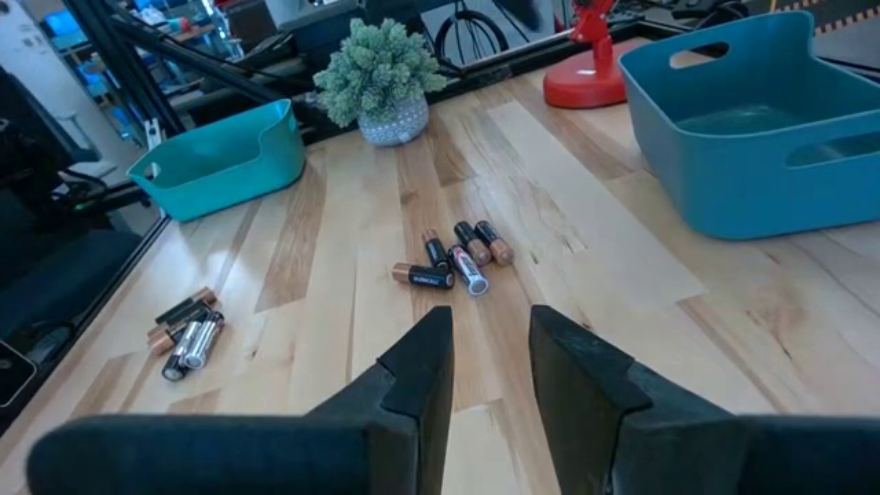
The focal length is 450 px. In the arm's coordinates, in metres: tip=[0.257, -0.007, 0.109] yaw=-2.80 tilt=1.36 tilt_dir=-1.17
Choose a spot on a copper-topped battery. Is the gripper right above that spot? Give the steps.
Copper-topped battery: pixel (481, 255)
Going straight down, the gripper lands: below the image
Gap right in the image ≈ -0.014 m
Gap up in the image ≈ 0.195 m
Image right, in the arm's axes = (cos(yaw), sin(yaw)) = (cos(-2.80), sin(-2.80)) = (-0.942, -0.335)
Image up, in the arm's axes = (-sin(yaw), cos(yaw)) = (0.335, -0.942)
Move = gap right × image right + gap up × image up = -0.014 × (-0.942, -0.335) + 0.195 × (0.335, -0.942) = (0.079, -0.179) m
Target = tip + move = (0.257, -0.007) + (0.079, -0.179) = (0.336, -0.186) m
Length of the move = √(0.079² + (-0.179)²) = 0.196 m
Lined up (within 0.02 m)? 0.196 ≥ 0.02, so no
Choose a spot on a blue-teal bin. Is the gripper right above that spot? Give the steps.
Blue-teal bin: pixel (756, 121)
Going straight down, the gripper lands: below the image
Gap right in the image ≈ 0.235 m
Gap up in the image ≈ 0.297 m
Image right, in the arm's axes = (cos(yaw), sin(yaw)) = (cos(-2.80), sin(-2.80)) = (-0.942, -0.335)
Image up, in the arm's axes = (-sin(yaw), cos(yaw)) = (0.335, -0.942)
Move = gap right × image right + gap up × image up = 0.235 × (-0.942, -0.335) + 0.297 × (0.335, -0.942) = (-0.122, -0.358) m
Target = tip + move = (0.257, -0.007) + (-0.122, -0.358) = (0.135, -0.365) m
Length of the move = √((-0.122)² + (-0.358)²) = 0.378 m
Lined up (within 0.02 m)? 0.378 ≥ 0.02, so no
